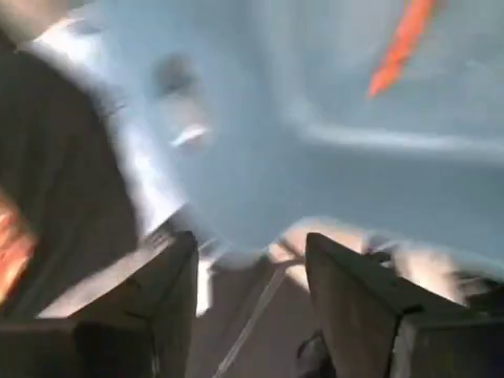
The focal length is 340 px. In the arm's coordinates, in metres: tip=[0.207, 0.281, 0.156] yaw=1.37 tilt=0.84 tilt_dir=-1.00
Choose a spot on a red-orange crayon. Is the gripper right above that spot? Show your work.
Red-orange crayon: at (399, 47)
Spot straight below the gripper: (424, 47)
Error right in the image ~ -0.012 m
Error up in the image ~ -0.005 m
Image right, in the arm's axes = (cos(yaw), sin(yaw)) = (cos(1.37), sin(1.37)) = (0.199, 0.980)
Image up, in the arm's axes = (-sin(yaw), cos(yaw)) = (-0.980, 0.199)
Move = error right * image right + error up * image up = -0.012 * (0.199, 0.980) + (-0.005) * (-0.980, 0.199) = (0.003, -0.013) m
Target = tip + move = (0.207, 0.281) + (0.003, -0.013) = (0.210, 0.268) m
Length of the move = sqrt(0.003**2 + (-0.013)**2) = 0.013 m
Lined up (within 0.02 m)? 0.013 < 0.02, so yes
